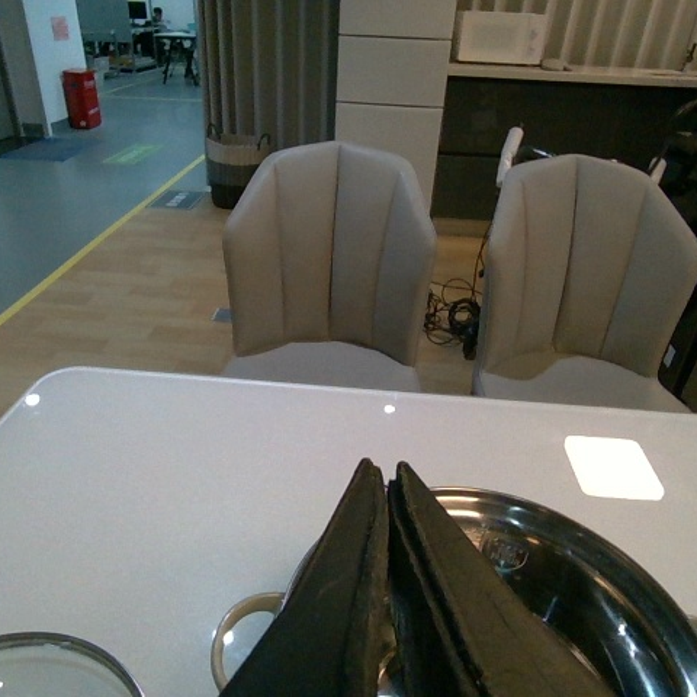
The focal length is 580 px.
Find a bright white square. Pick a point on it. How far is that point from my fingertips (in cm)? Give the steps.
Where the fingertips would meet: at (381, 478), depth ≈ 10.2 cm
Bright white square: at (612, 468), depth ≈ 66.6 cm
Forward = object depth - fingertip depth = 66.6 - 10.2 = 56.4 cm
Right of the fingertips ≈ 31.6 cm
Down from the fingertips ≈ 10.8 cm
Distance = √(forward² + right² + down²) = √(56.4² + 31.6² + 10.8²) = 65.5 cm
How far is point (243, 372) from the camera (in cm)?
135.7
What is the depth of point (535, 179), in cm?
129.5
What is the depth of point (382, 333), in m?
1.424
